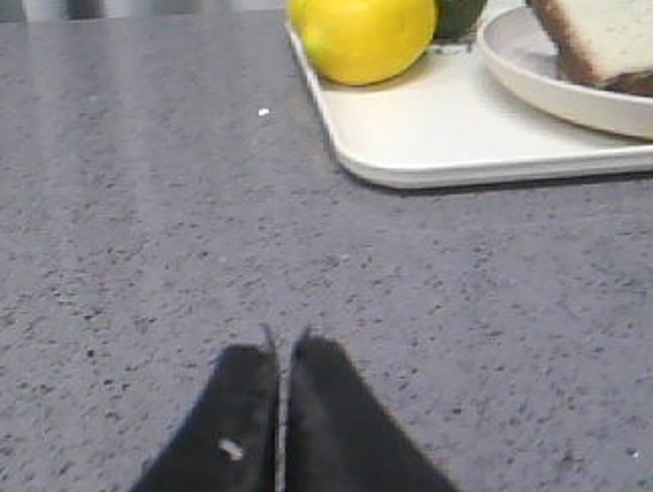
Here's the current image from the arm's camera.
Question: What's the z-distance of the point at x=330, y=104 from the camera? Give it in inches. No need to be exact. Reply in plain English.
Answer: Around 20 inches.

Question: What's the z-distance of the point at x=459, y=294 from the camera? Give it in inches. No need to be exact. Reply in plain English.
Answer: Around 14 inches.

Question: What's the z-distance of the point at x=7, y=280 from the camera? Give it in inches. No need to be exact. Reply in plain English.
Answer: Around 14 inches.

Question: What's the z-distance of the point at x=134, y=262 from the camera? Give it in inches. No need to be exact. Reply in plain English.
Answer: Around 15 inches.

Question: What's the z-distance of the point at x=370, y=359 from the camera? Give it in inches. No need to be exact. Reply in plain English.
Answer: Around 13 inches.

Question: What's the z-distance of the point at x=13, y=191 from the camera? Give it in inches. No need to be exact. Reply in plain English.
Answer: Around 17 inches.

